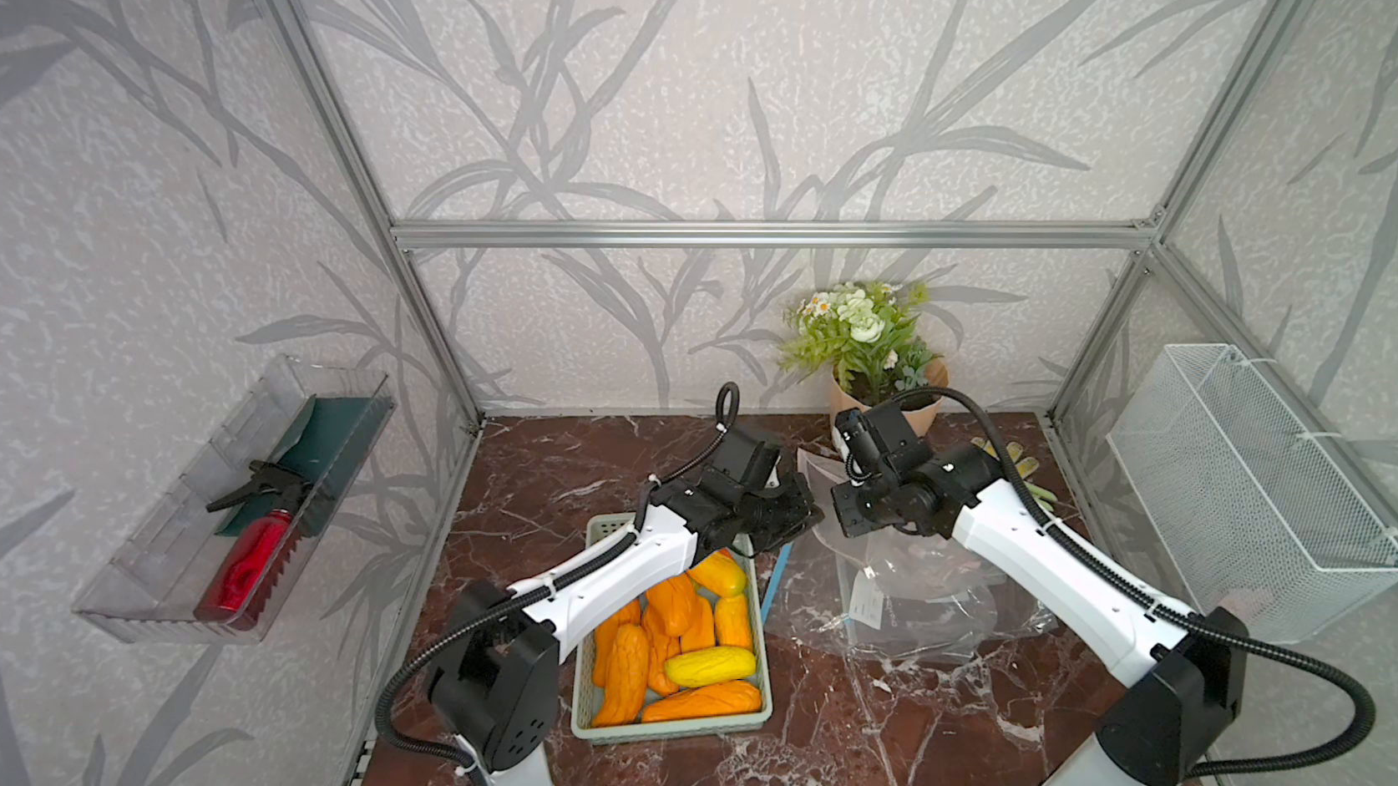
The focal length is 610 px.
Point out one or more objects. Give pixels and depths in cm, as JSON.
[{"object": "orange mango right side", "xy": [733, 611], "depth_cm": 90.7}, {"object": "long orange mango front", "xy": [712, 698], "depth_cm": 82.0}, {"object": "large orange mango", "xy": [627, 674], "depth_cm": 80.9}]
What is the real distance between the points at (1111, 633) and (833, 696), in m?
0.49
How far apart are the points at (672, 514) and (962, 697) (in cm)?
54.6
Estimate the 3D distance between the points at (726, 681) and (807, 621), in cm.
17.6
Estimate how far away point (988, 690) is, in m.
0.88
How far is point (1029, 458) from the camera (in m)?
1.15
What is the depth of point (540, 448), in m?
1.19
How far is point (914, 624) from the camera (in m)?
0.94
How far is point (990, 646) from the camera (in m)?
0.92
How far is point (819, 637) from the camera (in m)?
0.93
